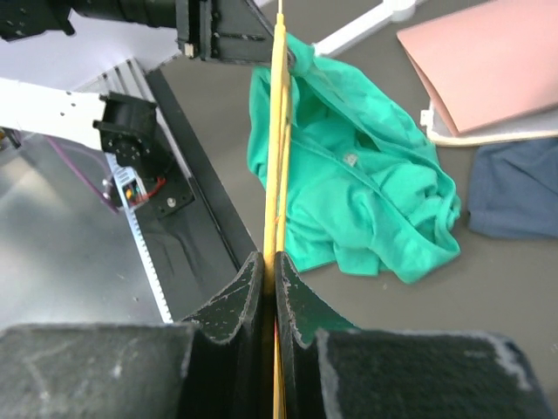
Prompt: Between the spot at (39, 104) and the spot at (38, 272), what's closest to the camera? Reply in plain English.
Response: The closer one is the spot at (39, 104).

Prompt: Depth to the spot at (242, 129), please. Use m. Reply in plain English.
Response: I'd say 0.597 m.

Prompt: Ranking the spot at (78, 82) and the spot at (66, 270) by distance from the camera, which comes out farther? Reply in plain English.
Response: The spot at (78, 82).

Prompt: Is the spot at (514, 401) nearer to the camera than the spot at (349, 273), or the other way round? Reply in plain English.
Response: The spot at (514, 401) sits closer.

Prompt: Estimate how far the spot at (66, 270) lies from the spot at (349, 273) in the physical scene. Use m. Reply in plain English.
Response: Close to 0.457 m.

